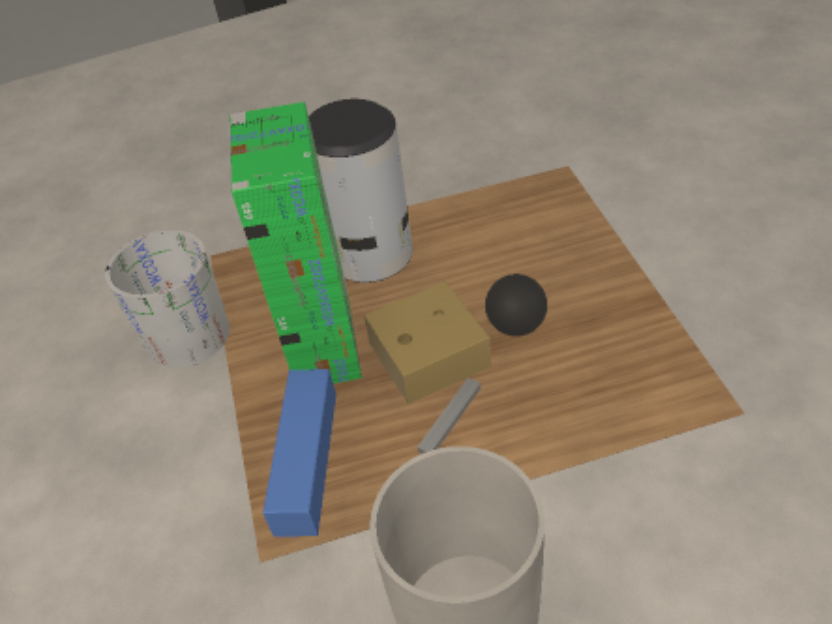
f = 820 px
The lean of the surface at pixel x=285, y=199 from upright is 0 degrees.
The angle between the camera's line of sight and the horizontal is 46 degrees.
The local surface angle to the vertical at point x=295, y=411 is 90 degrees.
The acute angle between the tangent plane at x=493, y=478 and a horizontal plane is 90 degrees.
